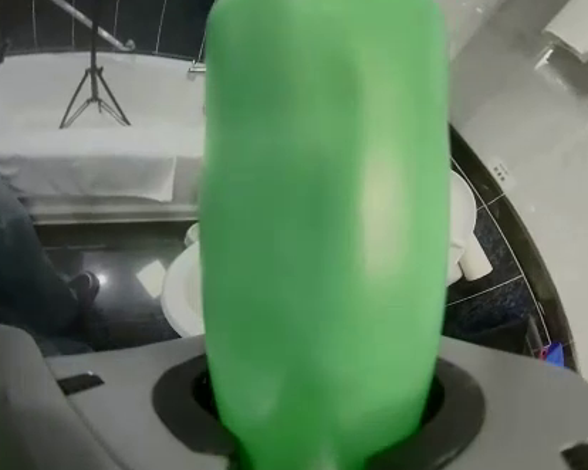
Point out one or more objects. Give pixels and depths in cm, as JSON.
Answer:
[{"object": "bottle", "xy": [328, 198], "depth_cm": 4.7}]

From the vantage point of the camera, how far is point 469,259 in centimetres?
47.9

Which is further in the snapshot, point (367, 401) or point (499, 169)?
point (499, 169)

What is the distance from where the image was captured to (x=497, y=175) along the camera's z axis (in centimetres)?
43.2

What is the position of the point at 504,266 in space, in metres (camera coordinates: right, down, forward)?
(0.594, 0.108, 0.441)

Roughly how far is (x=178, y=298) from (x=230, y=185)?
0.555 metres

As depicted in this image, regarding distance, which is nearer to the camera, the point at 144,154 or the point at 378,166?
the point at 378,166

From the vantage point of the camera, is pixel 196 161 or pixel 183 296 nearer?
pixel 183 296

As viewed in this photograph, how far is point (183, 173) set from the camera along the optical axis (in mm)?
717

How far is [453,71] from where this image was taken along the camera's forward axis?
18.40 inches

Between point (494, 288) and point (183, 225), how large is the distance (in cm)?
117.3

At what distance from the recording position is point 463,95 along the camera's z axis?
46.4cm

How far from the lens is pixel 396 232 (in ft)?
0.150

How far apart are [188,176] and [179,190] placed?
0.080 meters

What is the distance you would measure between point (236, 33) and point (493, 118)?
748 millimetres

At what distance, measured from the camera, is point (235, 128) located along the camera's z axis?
5.0 cm

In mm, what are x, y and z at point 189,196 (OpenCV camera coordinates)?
(-421, -146, 818)

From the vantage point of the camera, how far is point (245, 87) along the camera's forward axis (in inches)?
1.81
